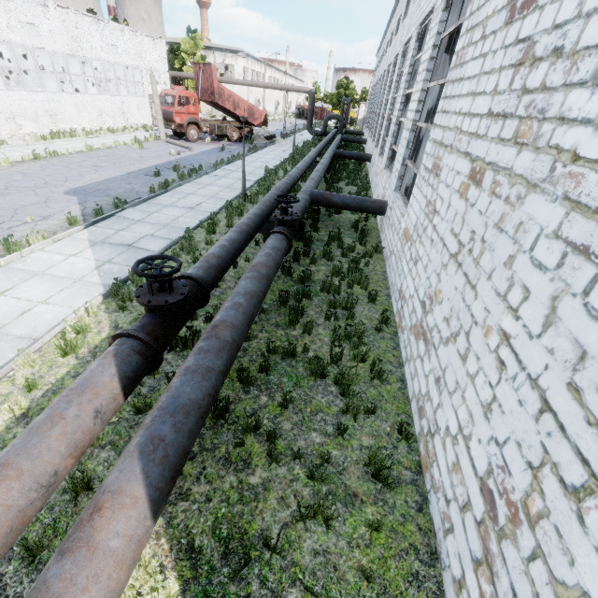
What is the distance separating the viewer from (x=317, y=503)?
362 centimetres

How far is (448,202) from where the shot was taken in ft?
16.3

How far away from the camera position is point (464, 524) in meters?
2.99

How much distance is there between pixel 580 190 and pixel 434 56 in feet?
28.7

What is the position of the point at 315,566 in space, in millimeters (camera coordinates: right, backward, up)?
(174, -3188, -2854)

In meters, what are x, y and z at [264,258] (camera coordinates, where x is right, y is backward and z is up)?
(-0.71, -6.24, 0.85)

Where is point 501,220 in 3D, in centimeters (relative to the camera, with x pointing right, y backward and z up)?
(223, -330, 87)

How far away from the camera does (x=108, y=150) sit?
65.4 ft

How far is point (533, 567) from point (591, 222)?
2471 mm

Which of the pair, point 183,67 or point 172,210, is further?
point 183,67

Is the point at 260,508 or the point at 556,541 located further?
the point at 260,508

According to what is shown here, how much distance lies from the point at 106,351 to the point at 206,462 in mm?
1923

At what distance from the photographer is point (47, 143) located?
65.2 feet

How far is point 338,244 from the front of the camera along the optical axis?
10.2m

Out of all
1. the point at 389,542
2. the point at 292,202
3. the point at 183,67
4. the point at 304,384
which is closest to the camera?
the point at 389,542

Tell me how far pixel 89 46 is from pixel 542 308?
34.7 metres

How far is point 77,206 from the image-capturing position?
11.0 m

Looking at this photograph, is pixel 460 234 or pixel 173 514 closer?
pixel 173 514

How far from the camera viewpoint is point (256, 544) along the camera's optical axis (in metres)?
3.30

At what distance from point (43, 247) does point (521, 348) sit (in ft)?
35.4

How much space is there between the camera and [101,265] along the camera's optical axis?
779 centimetres

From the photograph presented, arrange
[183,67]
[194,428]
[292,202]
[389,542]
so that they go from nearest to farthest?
[194,428] → [389,542] → [292,202] → [183,67]

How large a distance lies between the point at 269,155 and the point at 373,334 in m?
22.8
